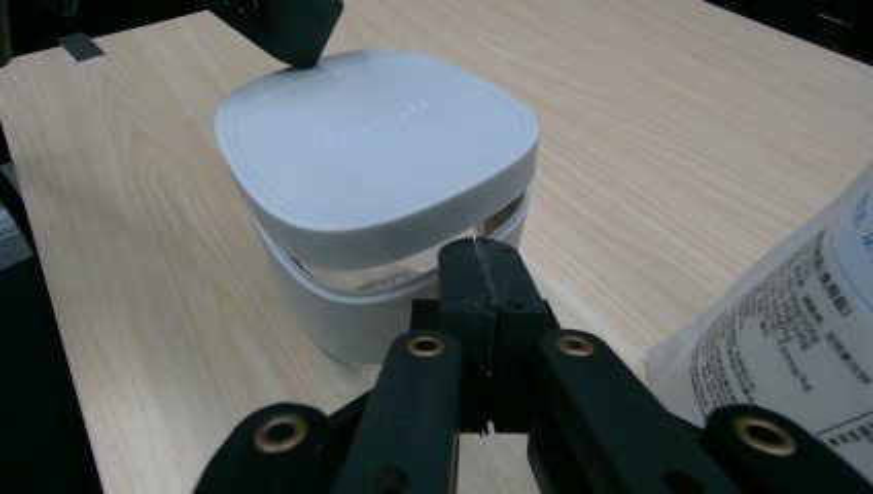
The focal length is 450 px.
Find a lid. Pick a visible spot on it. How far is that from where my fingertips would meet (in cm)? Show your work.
Where the fingertips would meet: pixel (471, 272), depth ≈ 11.2 cm
Lid: pixel (377, 145), depth ≈ 11.8 cm
Forward = object depth - fingertip depth = 11.8 - 11.2 = 0.6 cm
Right of the fingertips ≈ -2.4 cm
Down from the fingertips ≈ -3.3 cm
Total distance = sqrt(forward^2 + right^2 + down^2) = sqrt(0.6^2 + (-2.4)^2 + (-3.3)^2) = 4.1 cm
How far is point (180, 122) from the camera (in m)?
0.31
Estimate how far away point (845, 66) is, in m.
0.38
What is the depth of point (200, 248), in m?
0.24
